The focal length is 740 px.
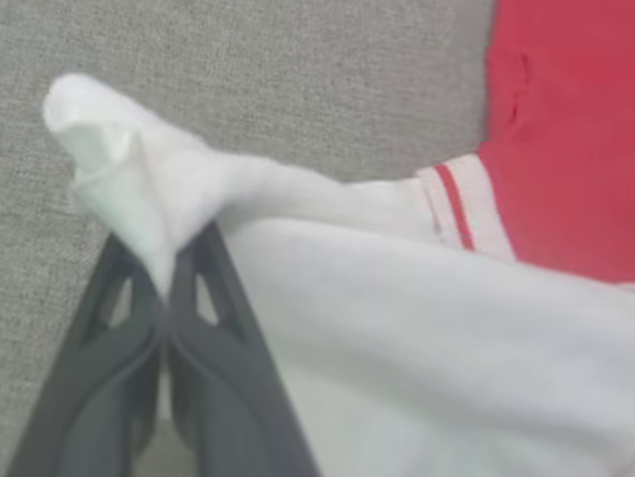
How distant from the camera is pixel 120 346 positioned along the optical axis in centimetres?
7.4

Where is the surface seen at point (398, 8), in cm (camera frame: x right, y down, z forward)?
(2.7, -7.9, 25.3)

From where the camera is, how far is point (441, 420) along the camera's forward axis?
0.396ft

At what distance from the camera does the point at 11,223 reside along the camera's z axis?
15.6 centimetres

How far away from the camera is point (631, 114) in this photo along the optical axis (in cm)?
24.0

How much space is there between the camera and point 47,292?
0.150 meters

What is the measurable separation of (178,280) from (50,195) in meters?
0.095

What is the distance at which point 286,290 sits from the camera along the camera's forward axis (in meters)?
0.112

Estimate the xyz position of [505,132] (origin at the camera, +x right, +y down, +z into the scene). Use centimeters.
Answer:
(5.4, -3.1, 22.3)

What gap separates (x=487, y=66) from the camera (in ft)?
0.801

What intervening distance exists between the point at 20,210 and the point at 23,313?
0.086 ft

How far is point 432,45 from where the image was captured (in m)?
0.244

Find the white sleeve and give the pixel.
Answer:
[432, 338]

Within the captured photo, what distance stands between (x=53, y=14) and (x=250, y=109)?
0.064 m
